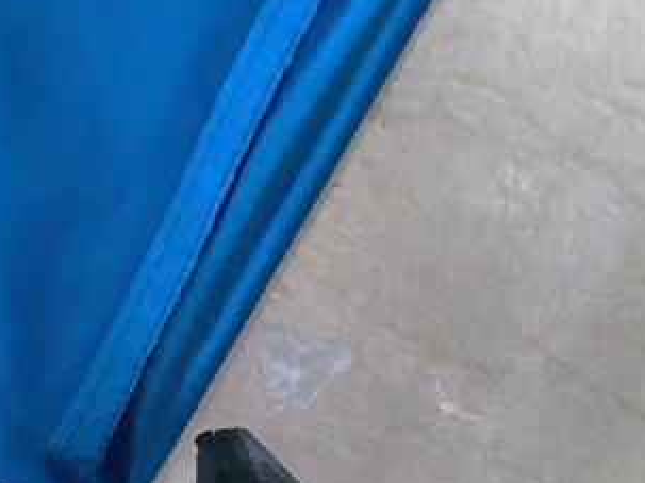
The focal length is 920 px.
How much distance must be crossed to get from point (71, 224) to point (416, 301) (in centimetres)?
6.3

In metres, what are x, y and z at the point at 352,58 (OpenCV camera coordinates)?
(0.004, -0.029, 0.153)

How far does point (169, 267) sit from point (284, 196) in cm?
2.3

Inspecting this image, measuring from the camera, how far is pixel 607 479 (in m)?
0.185

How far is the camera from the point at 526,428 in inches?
7.07

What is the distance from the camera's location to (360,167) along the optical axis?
0.530ft

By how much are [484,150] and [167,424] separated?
0.243 feet

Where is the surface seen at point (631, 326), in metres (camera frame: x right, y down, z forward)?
(0.054, 0.016, 0.176)

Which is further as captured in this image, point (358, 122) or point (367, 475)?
point (367, 475)

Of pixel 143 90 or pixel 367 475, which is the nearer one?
pixel 143 90

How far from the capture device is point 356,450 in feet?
0.579

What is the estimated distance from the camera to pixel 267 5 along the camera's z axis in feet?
0.485

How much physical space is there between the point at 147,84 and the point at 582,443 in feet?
0.345

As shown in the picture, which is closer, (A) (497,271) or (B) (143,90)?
(B) (143,90)

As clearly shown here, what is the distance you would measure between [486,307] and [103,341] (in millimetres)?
69

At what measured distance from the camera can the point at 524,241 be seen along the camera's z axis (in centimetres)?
16.9

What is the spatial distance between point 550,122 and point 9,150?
0.297 feet

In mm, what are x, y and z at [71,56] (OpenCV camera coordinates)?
(-41, -30, 145)

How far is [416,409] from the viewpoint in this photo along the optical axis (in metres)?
0.176

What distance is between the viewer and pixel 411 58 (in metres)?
0.158

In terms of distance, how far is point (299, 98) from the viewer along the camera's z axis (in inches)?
6.02
